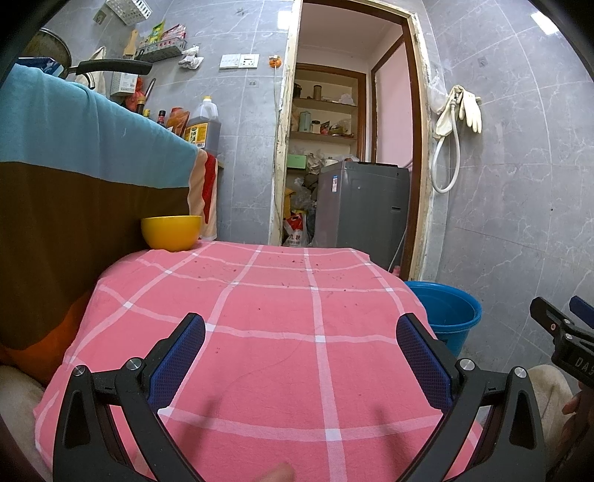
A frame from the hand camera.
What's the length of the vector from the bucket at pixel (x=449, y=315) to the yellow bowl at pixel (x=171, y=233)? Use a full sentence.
The distance separating the bucket at pixel (x=449, y=315) and the yellow bowl at pixel (x=171, y=233) is roughly 68.7 centimetres.
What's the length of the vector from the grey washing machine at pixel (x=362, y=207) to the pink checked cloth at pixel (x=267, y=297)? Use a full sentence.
The distance separating the grey washing machine at pixel (x=362, y=207) and the pink checked cloth at pixel (x=267, y=297) is roughly 117.6 centimetres.
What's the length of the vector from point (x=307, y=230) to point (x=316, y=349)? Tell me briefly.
The distance separating point (x=307, y=230) and point (x=316, y=349) is roughly 174.1 centimetres.
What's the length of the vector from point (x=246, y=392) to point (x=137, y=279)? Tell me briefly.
The distance separating point (x=246, y=392) and point (x=137, y=279) is roughly 22.0 centimetres.
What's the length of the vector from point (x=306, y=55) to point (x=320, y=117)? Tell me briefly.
The distance separating point (x=306, y=55) and point (x=320, y=117) is roughly 77.3 centimetres.
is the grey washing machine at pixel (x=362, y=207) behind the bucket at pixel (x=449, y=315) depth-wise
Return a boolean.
True
